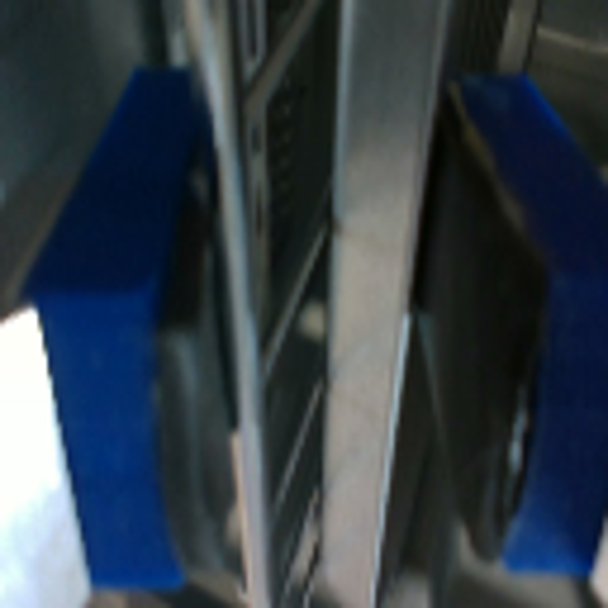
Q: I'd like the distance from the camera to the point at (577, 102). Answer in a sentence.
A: That's 261 millimetres.
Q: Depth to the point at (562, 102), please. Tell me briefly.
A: Looks like 262 millimetres.
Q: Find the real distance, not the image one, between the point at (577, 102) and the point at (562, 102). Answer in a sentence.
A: It comes to 6 millimetres.
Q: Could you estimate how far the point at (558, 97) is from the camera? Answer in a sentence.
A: I'd estimate 263 millimetres.
